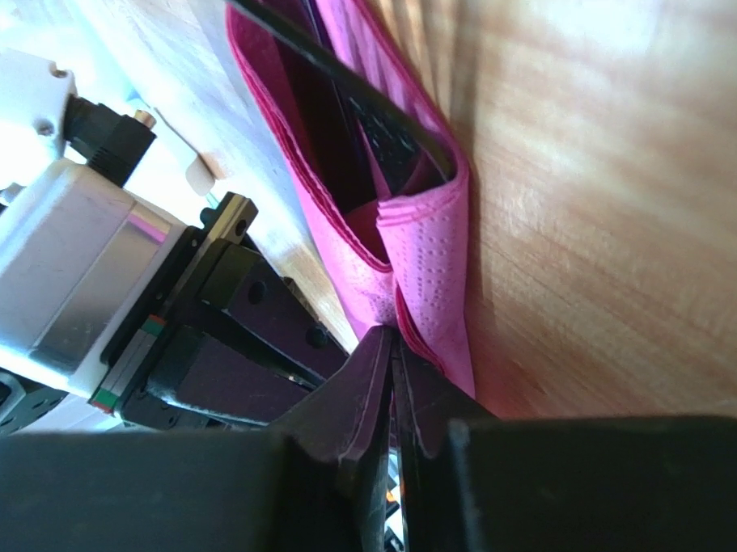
(1) From the camera's point of view, is the spot at (188, 162) or the folded paper napkin at (427, 246) farther away?
Solution: The spot at (188, 162).
(2) From the camera's point of view, is the spot at (163, 321) or the spot at (287, 150) farther away?
Solution: The spot at (163, 321).
(3) From the camera's point of view, is the spot at (185, 260) or the spot at (468, 68) farther away?
Solution: The spot at (185, 260).
(4) How far off is the spot at (139, 422) from whoever took this picture?
Solution: 159 millimeters.
